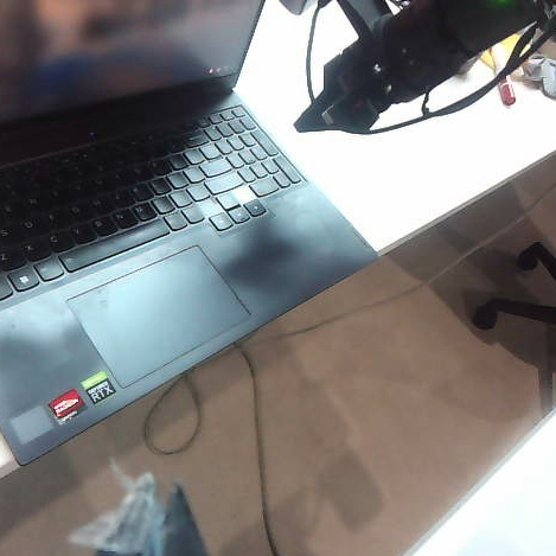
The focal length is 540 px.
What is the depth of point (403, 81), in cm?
39.0
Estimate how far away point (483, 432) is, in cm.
140.4
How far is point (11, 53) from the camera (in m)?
0.379
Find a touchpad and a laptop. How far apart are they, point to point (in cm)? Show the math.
Touchpad: at (152, 314), depth ~ 39.5 cm
Laptop: at (95, 218), depth ~ 42.5 cm
Difference across the image ~ 8.9 cm
Depth difference = 42.5 - 39.5 = 3.0 cm
Distance = sqrt(difference across the image**2 + depth difference**2) = sqrt(8.9**2 + 3.0**2) = 9.4 cm
